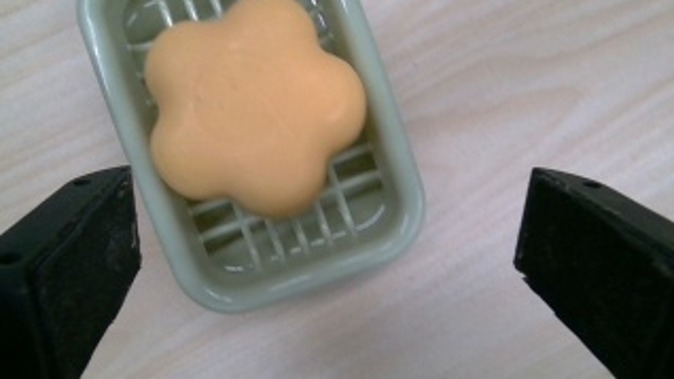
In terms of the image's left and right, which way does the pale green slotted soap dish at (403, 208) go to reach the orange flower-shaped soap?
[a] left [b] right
a
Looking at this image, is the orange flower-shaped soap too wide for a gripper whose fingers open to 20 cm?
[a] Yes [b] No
b
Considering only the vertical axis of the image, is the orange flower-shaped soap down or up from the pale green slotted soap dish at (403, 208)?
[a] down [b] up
b
